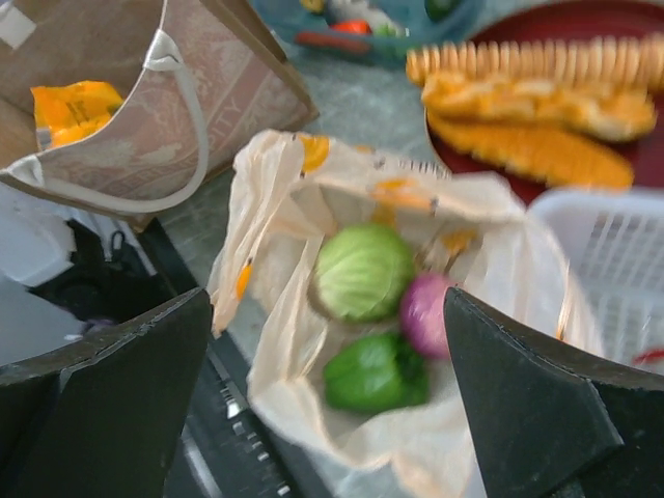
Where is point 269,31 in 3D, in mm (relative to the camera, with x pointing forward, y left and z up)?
(607, 106, 323)

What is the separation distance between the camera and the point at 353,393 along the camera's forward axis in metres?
0.347

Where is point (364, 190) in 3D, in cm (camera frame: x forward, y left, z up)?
(34.3, -2.1, 4.8)

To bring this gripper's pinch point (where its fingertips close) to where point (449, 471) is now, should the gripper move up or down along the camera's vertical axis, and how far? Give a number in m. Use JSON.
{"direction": "down", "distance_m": 0.119}

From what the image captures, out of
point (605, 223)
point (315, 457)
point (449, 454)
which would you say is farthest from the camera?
point (315, 457)

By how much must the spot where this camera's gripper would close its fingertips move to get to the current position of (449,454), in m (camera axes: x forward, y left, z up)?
(0.107, -0.075, -0.113)

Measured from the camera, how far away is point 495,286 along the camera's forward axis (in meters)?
0.261

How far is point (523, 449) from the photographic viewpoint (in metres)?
0.085

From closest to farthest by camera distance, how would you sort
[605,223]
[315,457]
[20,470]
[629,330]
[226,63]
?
1. [20,470]
2. [605,223]
3. [629,330]
4. [315,457]
5. [226,63]

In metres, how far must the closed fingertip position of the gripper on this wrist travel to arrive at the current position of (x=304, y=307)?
0.226

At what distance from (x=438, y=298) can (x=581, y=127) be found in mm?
237

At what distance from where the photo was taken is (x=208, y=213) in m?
0.579

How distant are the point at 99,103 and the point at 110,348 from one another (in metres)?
0.508

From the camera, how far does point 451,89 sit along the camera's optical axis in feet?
1.415

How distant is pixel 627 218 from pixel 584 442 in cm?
29.6

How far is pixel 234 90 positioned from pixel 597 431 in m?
0.493

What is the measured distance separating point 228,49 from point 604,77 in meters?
0.396

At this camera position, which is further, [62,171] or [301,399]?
[62,171]

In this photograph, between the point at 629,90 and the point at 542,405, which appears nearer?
the point at 542,405

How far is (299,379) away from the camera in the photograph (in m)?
0.347

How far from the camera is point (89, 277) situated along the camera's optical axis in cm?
44.0

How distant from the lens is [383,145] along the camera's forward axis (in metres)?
0.519

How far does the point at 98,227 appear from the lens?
641 millimetres

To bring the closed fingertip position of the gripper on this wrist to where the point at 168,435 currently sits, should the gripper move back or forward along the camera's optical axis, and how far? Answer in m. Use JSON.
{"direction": "back", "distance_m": 0.035}

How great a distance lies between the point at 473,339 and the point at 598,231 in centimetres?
26.2

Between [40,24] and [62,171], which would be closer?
[62,171]

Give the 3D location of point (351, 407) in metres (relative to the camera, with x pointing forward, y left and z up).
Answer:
(0.348, -0.010, -0.137)
